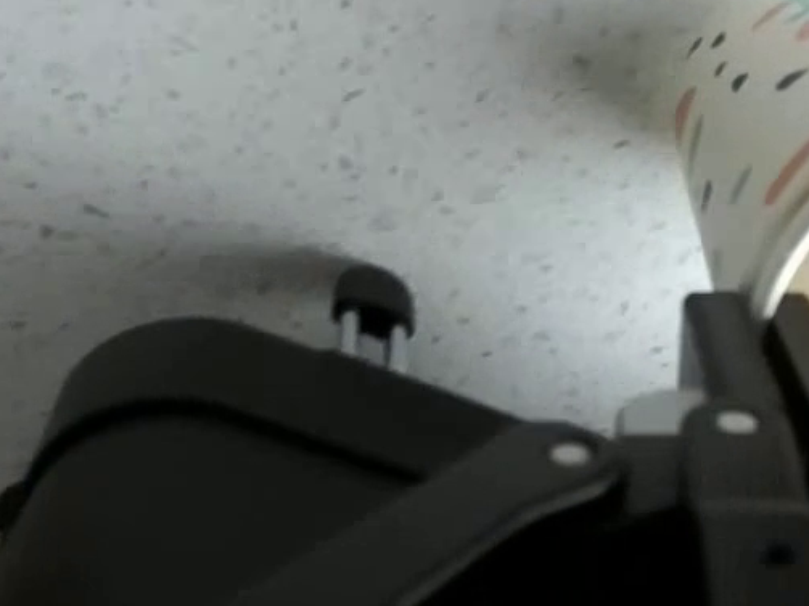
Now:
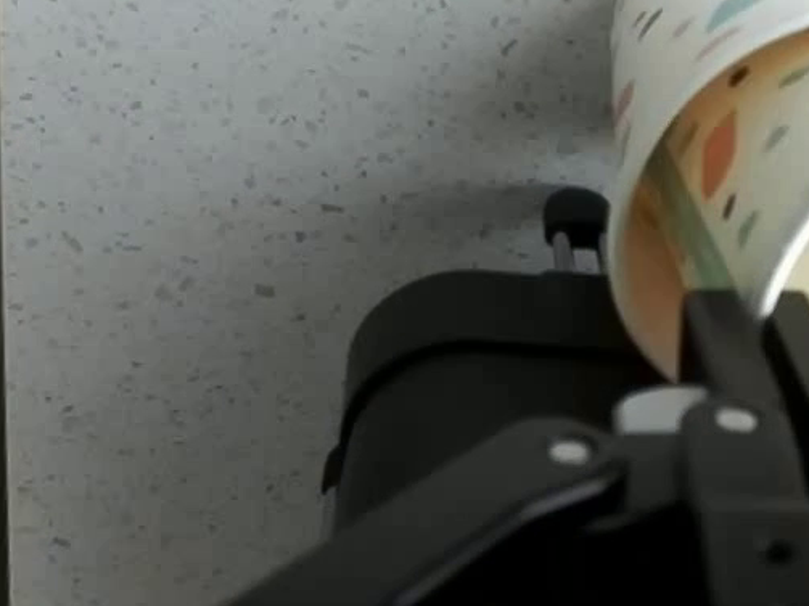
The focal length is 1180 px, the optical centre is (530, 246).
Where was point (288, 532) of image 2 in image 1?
out of view
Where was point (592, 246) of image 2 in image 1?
[382, 337]
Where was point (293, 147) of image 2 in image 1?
[71, 128]
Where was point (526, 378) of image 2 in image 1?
[274, 468]
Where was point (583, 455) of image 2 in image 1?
on the gripper
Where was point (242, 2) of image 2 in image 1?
out of view
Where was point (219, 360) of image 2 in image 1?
out of view
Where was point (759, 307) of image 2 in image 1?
on the gripper
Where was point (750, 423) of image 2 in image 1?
on the gripper
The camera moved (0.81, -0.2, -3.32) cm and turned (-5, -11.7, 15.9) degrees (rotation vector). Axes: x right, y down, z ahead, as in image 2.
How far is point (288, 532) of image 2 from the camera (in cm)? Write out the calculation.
Same point in image 1: out of view, so can't triangulate
Depth ≈ 38.7 cm
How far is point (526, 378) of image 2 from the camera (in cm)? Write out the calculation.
Same point in image 1: (274, 468)
Lens distortion: small
Corrected for the turn = (274, 468) rotated by (5, 11.7, -15.9) degrees = (572, 388)
Parallax in x = 572 - 526 = 46 px
Pixels from centre = 572 - 530 = 42 px
Depth = (focal length · move right - pixels from centre · move ahead) / parallax = (1180 · 0.81 - 42 · (-3.32)) / 46 = (955.8 - (-139.44)) / 46 = 1095.24 / 46 = 23.8 cm
